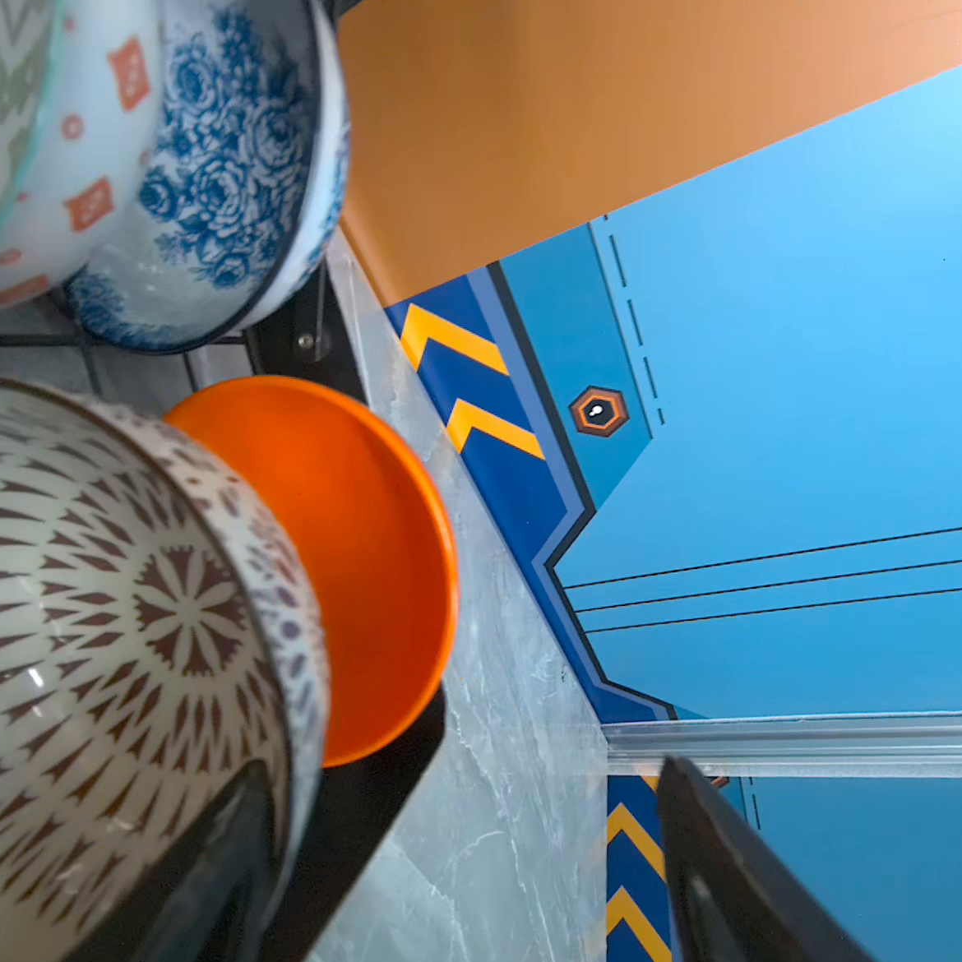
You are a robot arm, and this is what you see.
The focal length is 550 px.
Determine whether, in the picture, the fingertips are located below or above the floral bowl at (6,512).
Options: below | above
below
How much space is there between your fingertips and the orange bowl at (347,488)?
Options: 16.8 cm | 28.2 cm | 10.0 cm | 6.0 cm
10.0 cm
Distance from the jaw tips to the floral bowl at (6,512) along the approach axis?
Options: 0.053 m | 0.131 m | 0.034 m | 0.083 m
0.053 m
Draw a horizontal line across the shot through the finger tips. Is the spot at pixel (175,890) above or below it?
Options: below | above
below
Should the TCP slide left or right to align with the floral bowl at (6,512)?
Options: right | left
left
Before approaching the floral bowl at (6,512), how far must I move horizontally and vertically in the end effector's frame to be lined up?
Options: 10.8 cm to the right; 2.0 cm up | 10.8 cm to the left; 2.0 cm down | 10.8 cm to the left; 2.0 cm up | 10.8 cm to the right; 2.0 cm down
10.8 cm to the left; 2.0 cm up
